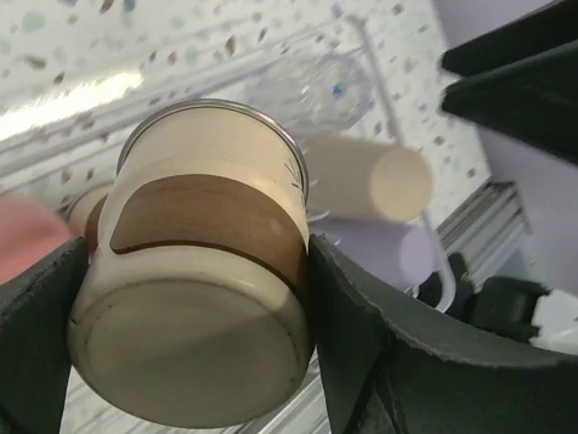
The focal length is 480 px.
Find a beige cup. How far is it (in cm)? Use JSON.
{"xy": [187, 331], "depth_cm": 10.9}
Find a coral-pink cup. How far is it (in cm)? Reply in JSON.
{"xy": [4, 232], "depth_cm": 24.7}
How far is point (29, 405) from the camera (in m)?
0.09
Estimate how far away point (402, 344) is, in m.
0.07
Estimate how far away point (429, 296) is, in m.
0.60
